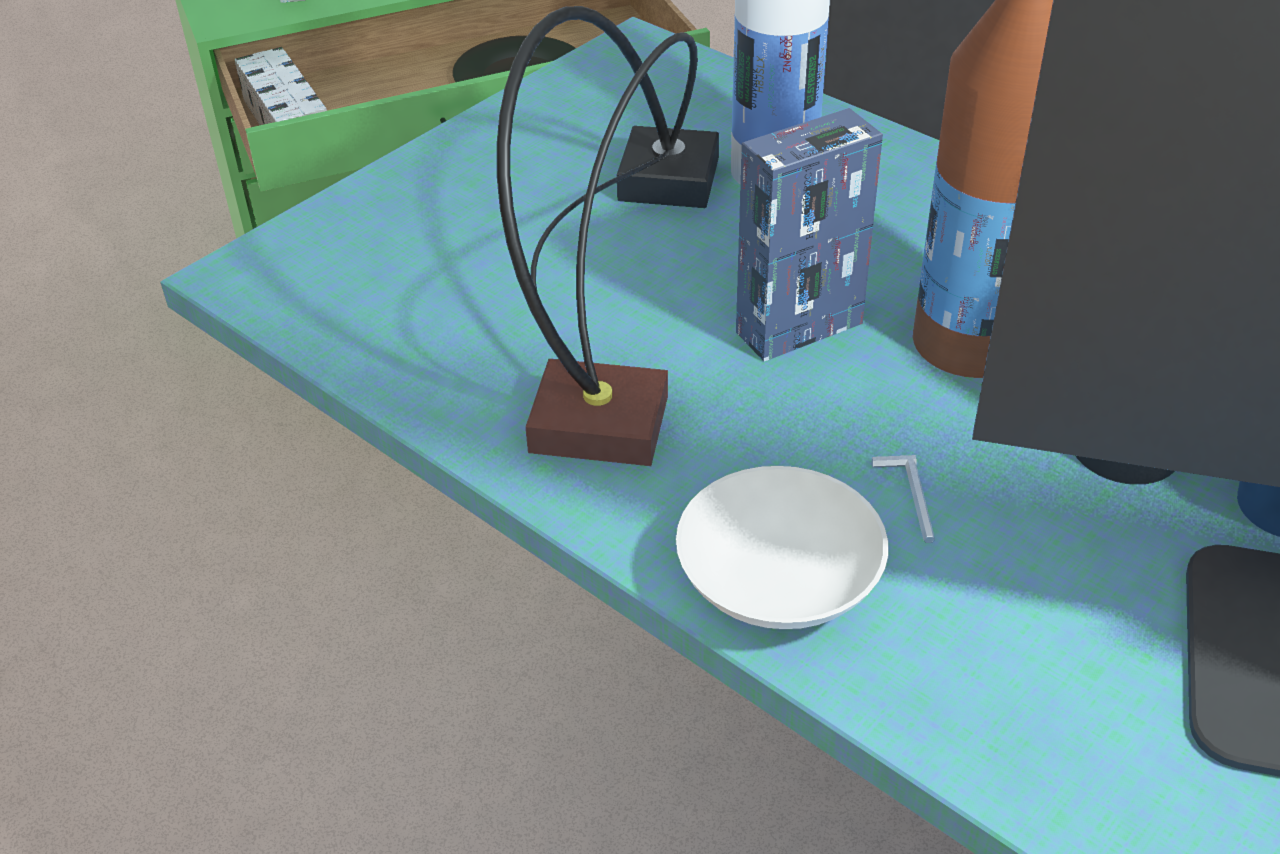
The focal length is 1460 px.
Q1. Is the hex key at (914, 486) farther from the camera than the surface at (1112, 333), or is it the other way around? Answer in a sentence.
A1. Between the surface at (1112, 333) and the hex key at (914, 486), the one that lies farther from the camera is the hex key at (914, 486).

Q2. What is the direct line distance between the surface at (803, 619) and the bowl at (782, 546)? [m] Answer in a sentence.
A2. The vector from the surface at (803, 619) to the bowl at (782, 546) has a length of 0.094 meters.

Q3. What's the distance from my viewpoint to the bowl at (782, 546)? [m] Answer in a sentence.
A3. From the lens, the bowl at (782, 546) is about 0.958 meters away.

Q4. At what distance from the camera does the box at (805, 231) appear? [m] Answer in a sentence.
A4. The camera is separated from the box at (805, 231) by 1.035 meters.

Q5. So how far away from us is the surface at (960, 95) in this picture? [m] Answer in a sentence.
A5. The distance from the camera to the surface at (960, 95) comes out to 0.949 meters.

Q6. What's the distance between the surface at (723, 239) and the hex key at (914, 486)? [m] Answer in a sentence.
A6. The Euclidean distance from the surface at (723, 239) to the hex key at (914, 486) measures 0.319 meters.

